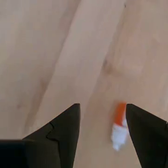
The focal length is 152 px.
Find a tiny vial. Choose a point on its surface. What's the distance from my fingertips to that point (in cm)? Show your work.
Where the fingertips would meet: pixel (104, 111), depth ~ 11.0 cm
Tiny vial: pixel (118, 127), depth ~ 16.1 cm
Forward = object depth - fingertip depth = 16.1 - 11.0 = 5.1 cm
Right of the fingertips ~ 2.0 cm
Down from the fingertips ~ 2.6 cm
Straight-line distance = sqrt(forward**2 + right**2 + down**2) = sqrt(5.1**2 + 2.0**2 + 2.6**2) = 6.1 cm
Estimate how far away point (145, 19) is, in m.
0.178
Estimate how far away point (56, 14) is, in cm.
15.3
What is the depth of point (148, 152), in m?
0.075
